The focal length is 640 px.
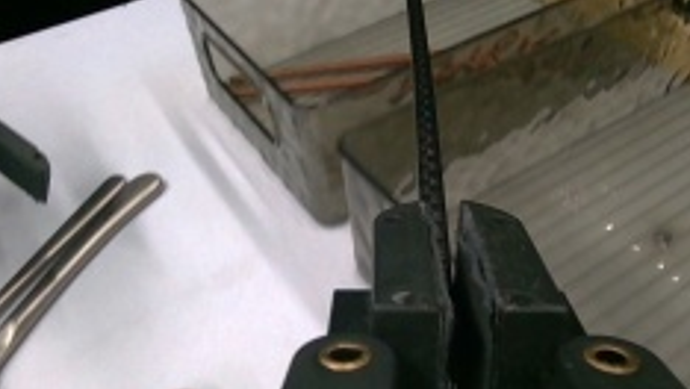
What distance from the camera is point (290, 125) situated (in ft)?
0.95

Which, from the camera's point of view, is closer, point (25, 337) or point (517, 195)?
point (25, 337)

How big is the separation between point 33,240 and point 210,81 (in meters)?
0.13

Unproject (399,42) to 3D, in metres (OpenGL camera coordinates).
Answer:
(0.037, 0.103, -0.434)

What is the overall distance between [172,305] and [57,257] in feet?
0.23

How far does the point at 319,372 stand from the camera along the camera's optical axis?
6.5cm

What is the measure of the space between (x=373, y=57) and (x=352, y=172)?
0.19 metres

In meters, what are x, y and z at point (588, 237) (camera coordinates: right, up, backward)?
(0.117, -0.021, -0.301)

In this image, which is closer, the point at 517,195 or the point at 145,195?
the point at 517,195

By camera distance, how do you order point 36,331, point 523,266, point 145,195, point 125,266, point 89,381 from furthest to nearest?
1. point 145,195
2. point 125,266
3. point 36,331
4. point 89,381
5. point 523,266

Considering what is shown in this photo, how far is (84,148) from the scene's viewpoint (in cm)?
38.9

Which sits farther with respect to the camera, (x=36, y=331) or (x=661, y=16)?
(x=661, y=16)

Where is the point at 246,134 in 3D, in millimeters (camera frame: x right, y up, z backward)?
(-56, 34, -371)

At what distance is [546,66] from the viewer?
297 millimetres

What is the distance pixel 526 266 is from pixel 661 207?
0.27 m

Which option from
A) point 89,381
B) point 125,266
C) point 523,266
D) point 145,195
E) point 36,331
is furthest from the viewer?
point 145,195

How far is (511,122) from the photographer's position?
309mm

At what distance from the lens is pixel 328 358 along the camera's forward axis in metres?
0.07

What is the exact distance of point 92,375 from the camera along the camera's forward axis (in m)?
0.28

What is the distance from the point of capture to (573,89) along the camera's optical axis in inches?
12.60

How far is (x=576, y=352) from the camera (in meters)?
0.07

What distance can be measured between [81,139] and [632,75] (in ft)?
1.06
